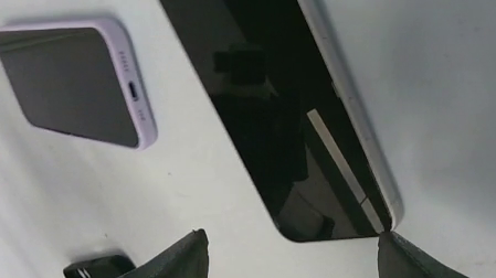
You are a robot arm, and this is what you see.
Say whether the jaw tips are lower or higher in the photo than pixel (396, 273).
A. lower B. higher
B
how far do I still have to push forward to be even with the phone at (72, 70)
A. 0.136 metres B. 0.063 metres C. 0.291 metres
A
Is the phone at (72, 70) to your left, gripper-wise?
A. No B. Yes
B
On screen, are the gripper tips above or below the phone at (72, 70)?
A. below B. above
A
